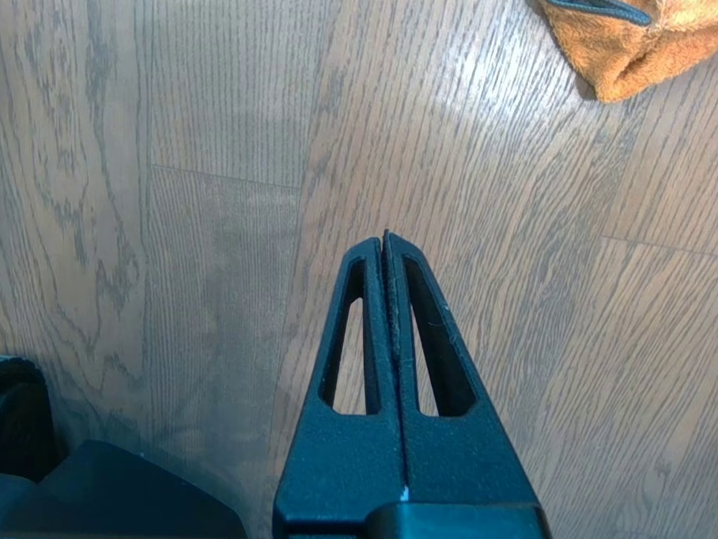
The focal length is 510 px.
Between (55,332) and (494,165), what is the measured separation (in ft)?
1.397

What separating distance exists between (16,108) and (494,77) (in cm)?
38.0

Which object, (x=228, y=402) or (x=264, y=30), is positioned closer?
(x=264, y=30)

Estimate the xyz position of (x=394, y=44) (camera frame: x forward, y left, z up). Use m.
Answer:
(0.379, -0.026, 0.168)

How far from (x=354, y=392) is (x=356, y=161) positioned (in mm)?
218

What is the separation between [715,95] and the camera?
0.393 m

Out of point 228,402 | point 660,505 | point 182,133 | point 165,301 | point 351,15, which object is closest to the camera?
point 351,15

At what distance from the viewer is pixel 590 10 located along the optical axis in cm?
33.8

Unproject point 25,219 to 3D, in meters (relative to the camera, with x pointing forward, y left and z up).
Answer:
(0.431, 0.291, 0.044)

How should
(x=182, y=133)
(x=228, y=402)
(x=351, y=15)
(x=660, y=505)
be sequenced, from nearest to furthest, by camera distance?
(x=351, y=15) → (x=182, y=133) → (x=228, y=402) → (x=660, y=505)

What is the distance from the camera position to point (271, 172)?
0.414 metres

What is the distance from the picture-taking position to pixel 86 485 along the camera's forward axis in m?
0.424

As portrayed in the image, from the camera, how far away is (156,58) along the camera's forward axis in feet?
1.260

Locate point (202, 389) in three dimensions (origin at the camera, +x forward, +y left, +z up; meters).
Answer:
(0.491, 0.153, -0.116)

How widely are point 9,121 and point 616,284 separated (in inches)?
20.85

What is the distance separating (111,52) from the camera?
15.07 inches

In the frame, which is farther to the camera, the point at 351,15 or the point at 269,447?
the point at 269,447

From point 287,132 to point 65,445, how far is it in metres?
0.403

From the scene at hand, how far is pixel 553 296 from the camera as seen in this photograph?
454mm

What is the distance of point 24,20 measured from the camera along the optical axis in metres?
0.375

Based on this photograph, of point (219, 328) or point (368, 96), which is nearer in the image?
point (368, 96)

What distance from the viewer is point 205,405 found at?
1.632 ft

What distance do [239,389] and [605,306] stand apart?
346 mm
